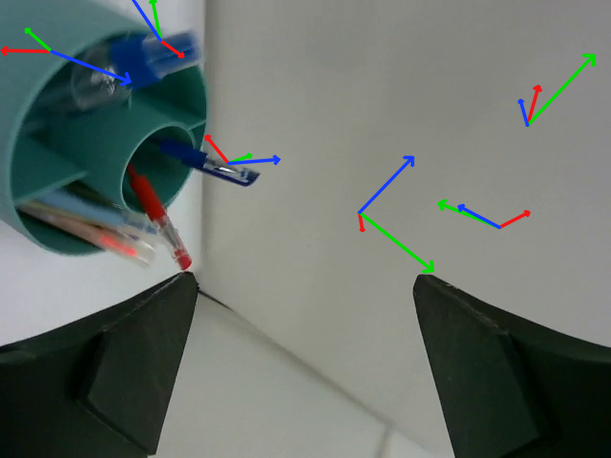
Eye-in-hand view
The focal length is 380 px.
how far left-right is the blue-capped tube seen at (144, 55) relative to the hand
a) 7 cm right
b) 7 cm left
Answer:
b)
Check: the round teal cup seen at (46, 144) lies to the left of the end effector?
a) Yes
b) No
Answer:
a)
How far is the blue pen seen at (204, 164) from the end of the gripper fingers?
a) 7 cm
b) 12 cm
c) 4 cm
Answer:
b)
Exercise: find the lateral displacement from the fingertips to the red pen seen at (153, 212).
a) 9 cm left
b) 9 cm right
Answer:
a)
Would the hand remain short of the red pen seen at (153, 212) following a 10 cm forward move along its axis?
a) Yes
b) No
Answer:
b)
